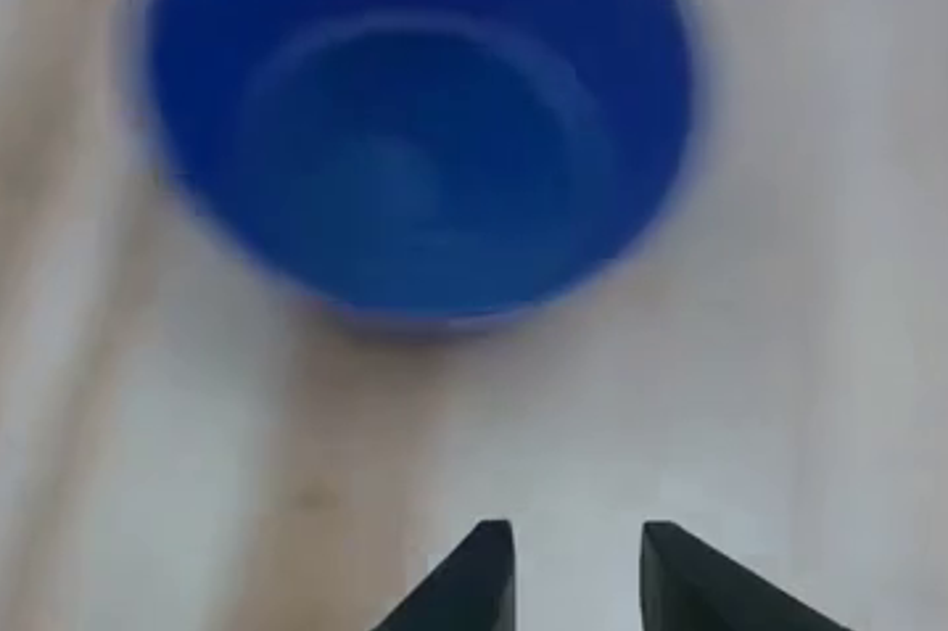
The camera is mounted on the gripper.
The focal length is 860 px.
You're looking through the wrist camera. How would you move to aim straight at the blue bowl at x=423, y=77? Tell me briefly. Go 2.9 centimetres to the left and 5.6 centimetres up.
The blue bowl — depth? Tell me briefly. Roughly 22.0 centimetres from the viewpoint.
